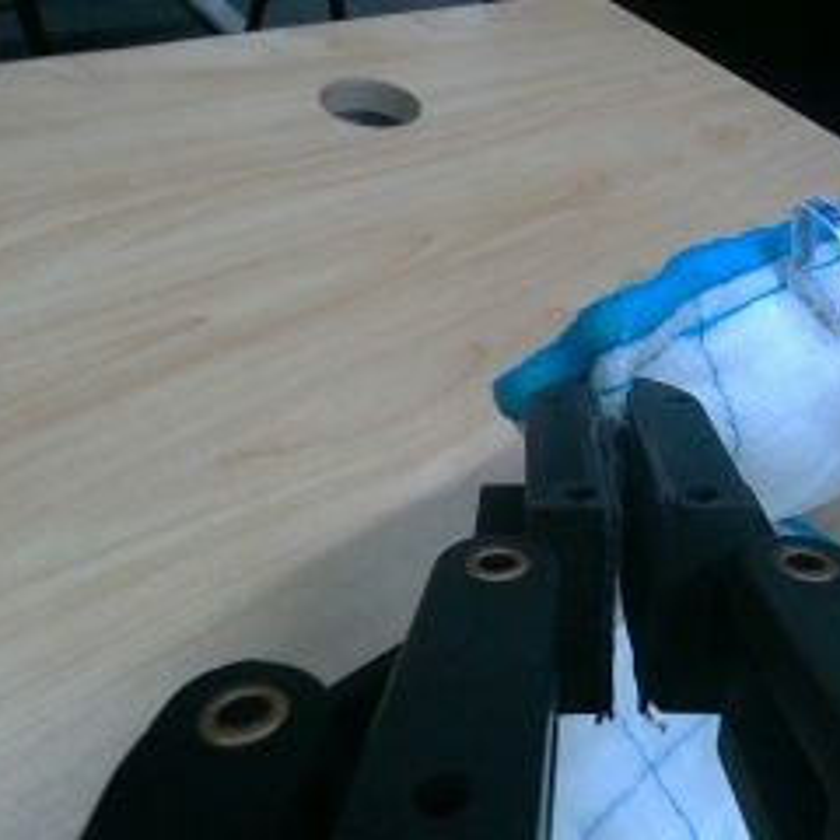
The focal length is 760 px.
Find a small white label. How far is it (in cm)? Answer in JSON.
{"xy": [820, 215], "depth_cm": 12.7}
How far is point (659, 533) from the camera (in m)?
0.077
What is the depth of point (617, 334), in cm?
9.7
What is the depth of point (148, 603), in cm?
18.9
